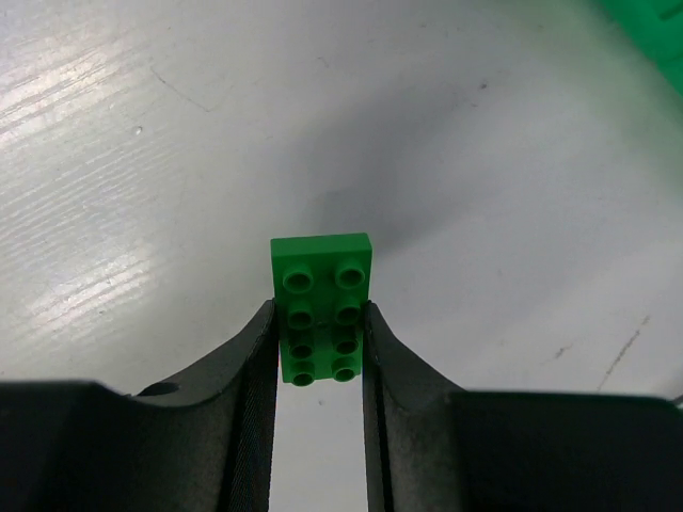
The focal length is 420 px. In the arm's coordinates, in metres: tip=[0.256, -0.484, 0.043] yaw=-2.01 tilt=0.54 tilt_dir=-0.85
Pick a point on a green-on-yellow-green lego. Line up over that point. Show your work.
Green-on-yellow-green lego: at (321, 272)
Going straight down, the gripper lands at: (323, 308)
Offset right in the picture: about -0.003 m
Offset up in the picture: about 0.021 m
Picture right, in the arm's axes = (cos(yaw), sin(yaw)) = (cos(-2.01), sin(-2.01)) = (-0.425, -0.905)
Picture up, in the arm's axes = (-sin(yaw), cos(yaw)) = (0.905, -0.425)
Move = offset right * picture right + offset up * picture up = -0.003 * (-0.425, -0.905) + 0.021 * (0.905, -0.425) = (0.020, -0.006) m
New position = tip + move = (0.256, -0.484) + (0.020, -0.006) = (0.276, -0.490) m
Distance to move = sqrt(0.020^2 + (-0.006)^2) = 0.021 m
Lined up already (within 0.02 m)? 0.021 >= 0.02, so no
